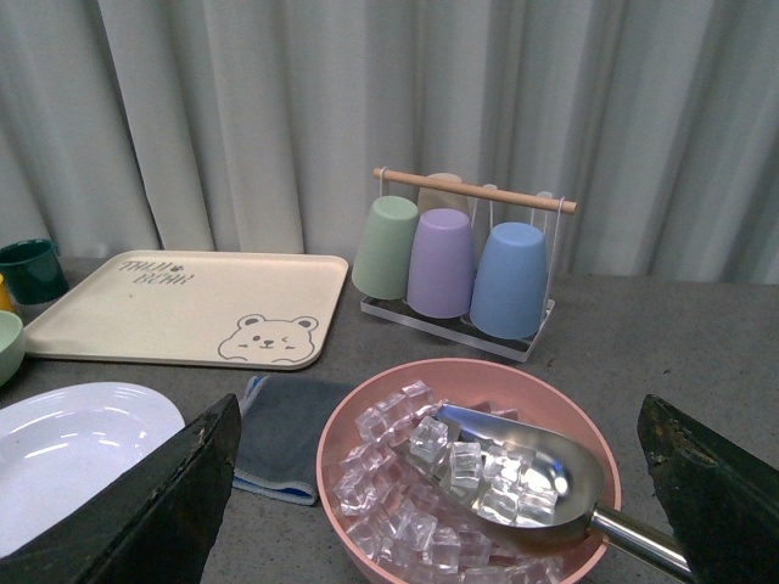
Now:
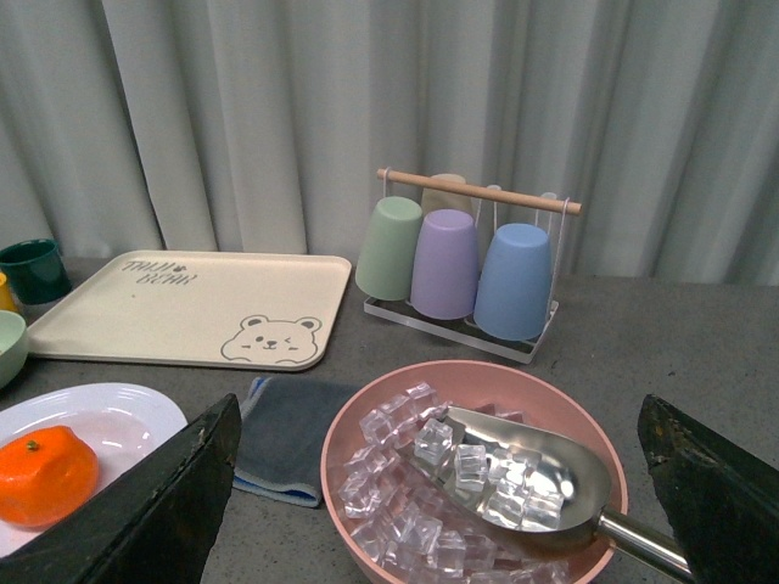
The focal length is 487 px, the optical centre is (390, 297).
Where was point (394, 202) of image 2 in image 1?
[391, 201]
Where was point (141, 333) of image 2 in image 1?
[139, 333]
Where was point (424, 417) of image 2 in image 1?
[419, 415]
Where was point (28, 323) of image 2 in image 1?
[25, 322]
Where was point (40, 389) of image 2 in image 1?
[37, 389]
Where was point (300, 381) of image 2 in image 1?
[296, 380]
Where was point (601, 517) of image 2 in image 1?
[594, 513]
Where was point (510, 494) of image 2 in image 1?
[505, 491]
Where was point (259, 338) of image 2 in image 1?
[256, 338]
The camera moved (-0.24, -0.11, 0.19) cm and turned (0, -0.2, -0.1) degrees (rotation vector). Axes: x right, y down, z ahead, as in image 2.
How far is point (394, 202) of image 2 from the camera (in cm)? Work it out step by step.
Match in image 1: (391, 201)
Lens distortion: small
Without the rotation = (391, 201) rotated by (0, 0.2, 0.1) degrees = (393, 201)
Shift in x = 393 - 394 = -1 px, too small to triangulate
Estimated depth: about 56.3 cm
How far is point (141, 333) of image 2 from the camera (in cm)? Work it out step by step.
Match in image 1: (139, 333)
Lens distortion: small
Without the rotation = (139, 333) rotated by (0, 0.2, 0.1) degrees = (141, 332)
Shift in y = 332 - 333 = -1 px, too small to triangulate
Estimated depth: about 61.4 cm
